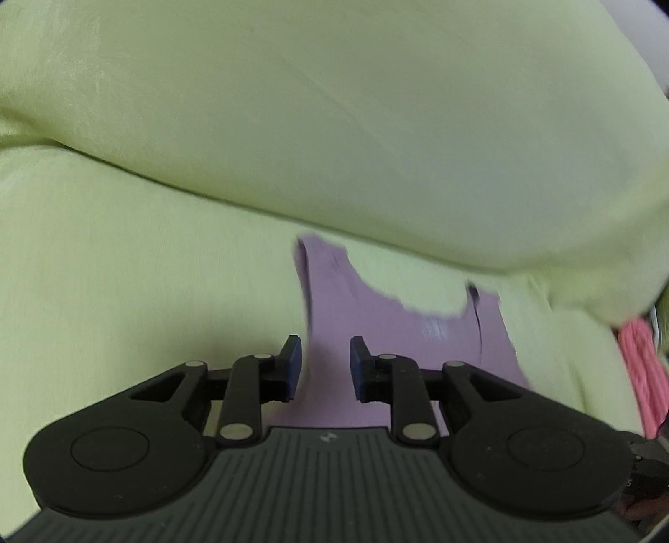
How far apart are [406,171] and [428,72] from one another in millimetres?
94

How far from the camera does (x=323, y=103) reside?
200mm

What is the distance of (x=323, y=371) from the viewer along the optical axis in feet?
0.699

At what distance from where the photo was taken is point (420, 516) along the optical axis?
3.7cm

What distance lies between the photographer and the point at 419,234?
0.318 metres

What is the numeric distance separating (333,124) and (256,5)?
0.109m

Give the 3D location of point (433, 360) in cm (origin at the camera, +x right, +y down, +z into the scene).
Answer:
(9.5, 8.4, 26.2)

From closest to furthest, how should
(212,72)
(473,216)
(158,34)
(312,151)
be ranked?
(158,34)
(212,72)
(312,151)
(473,216)

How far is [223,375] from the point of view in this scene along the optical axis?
0.308 ft

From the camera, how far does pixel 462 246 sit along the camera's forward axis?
33.7 centimetres

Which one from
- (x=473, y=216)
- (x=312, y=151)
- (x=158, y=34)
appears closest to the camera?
(x=158, y=34)

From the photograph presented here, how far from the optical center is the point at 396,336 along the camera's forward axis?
10.37 inches

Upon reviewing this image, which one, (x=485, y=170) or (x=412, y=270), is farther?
(x=412, y=270)

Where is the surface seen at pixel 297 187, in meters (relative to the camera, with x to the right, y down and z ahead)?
(-0.027, -0.071, 0.266)

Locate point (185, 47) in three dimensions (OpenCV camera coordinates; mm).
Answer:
(-92, -143, 147)

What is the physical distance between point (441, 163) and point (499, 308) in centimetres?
23.1

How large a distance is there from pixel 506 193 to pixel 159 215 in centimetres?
34.1

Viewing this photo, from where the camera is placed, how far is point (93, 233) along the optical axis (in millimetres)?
198

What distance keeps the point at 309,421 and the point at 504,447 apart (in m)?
0.155

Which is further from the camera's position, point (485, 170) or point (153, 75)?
point (485, 170)

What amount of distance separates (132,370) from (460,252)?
1.146 ft

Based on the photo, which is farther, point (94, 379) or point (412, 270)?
point (412, 270)

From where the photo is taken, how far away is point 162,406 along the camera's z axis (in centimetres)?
6.5
